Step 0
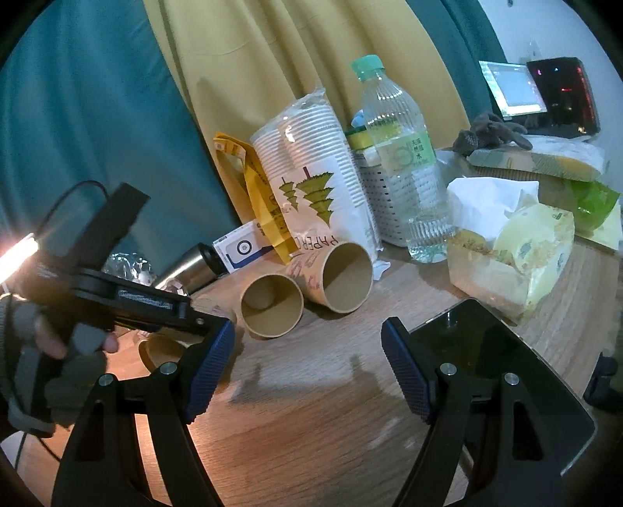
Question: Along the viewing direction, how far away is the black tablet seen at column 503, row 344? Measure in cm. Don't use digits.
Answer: Eleven centimetres.

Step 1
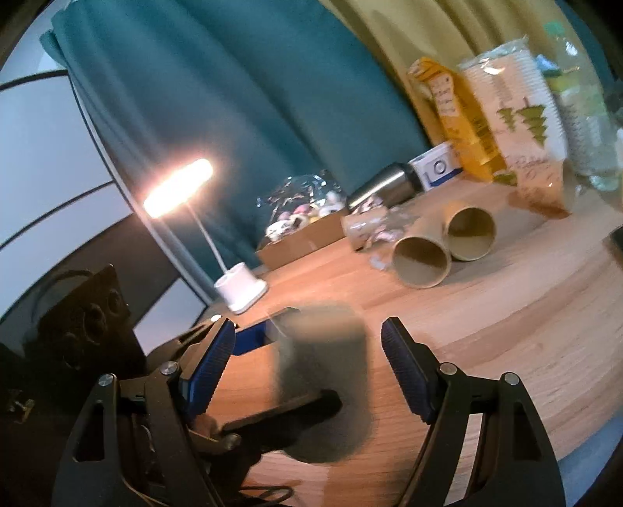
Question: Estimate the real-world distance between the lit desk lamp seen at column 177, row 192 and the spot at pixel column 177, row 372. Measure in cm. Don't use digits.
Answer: Forty-three centimetres.

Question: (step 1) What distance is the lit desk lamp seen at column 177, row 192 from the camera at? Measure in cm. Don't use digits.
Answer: Forty-one centimetres.

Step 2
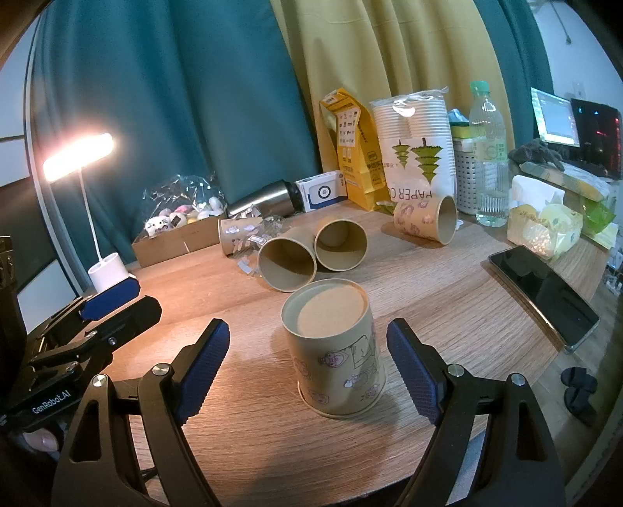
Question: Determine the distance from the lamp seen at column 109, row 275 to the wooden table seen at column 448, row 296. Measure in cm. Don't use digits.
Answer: Sixty centimetres.

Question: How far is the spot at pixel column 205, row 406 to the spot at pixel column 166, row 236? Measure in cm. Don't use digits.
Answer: Forty-three centimetres.

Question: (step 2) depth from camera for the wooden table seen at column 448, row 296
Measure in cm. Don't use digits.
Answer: Twenty-two centimetres.

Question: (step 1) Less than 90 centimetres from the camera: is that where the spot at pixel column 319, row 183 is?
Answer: Yep.

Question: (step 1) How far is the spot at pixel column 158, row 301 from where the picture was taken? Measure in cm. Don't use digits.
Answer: Fifty-five centimetres.

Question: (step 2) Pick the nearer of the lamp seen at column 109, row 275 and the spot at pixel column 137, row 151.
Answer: The lamp seen at column 109, row 275.

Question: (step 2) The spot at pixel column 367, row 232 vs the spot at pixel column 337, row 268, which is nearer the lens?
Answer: The spot at pixel column 337, row 268.

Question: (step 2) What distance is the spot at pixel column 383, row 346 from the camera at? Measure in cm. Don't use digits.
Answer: Twenty centimetres.

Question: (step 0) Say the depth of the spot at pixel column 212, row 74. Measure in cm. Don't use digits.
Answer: Thirty-seven centimetres.

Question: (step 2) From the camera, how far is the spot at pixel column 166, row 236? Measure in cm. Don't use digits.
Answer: Forty-eight centimetres.

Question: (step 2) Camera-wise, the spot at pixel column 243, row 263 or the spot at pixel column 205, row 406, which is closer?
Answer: The spot at pixel column 205, row 406.

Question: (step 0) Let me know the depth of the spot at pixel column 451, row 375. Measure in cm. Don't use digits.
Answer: Seven centimetres.

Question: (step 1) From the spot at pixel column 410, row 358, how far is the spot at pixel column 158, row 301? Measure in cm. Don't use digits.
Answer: Sixty-five centimetres.

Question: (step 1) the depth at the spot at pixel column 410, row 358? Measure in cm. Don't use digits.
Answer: Eight centimetres.

